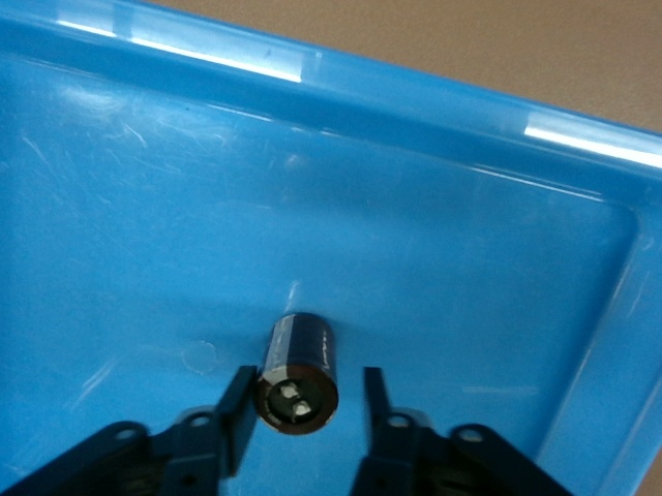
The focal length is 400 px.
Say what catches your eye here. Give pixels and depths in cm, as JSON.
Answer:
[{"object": "capacitor", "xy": [298, 372], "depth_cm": 13.7}, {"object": "blue tray", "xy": [414, 93], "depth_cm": 13.0}]

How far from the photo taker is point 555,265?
0.172 meters

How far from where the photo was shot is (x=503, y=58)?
0.493 ft

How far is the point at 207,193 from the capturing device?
16.1 cm

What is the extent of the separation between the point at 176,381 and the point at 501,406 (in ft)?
0.507

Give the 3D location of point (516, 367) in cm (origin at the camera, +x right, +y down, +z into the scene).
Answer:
(8.5, 5.4, 18.6)

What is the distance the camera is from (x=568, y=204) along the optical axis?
16.4 cm

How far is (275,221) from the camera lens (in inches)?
6.50

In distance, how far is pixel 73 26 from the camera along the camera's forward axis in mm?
121

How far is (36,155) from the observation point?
156 mm

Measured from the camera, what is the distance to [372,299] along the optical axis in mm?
175

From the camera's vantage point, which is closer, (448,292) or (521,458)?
(521,458)

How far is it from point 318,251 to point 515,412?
12.5 cm

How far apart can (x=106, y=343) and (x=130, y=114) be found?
3.98 inches

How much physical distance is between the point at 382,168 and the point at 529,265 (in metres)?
0.077

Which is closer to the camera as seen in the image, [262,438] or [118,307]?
[118,307]

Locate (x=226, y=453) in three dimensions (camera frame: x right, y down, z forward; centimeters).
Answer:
(-3.3, 6.2, 12.2)

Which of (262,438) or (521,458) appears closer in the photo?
(521,458)
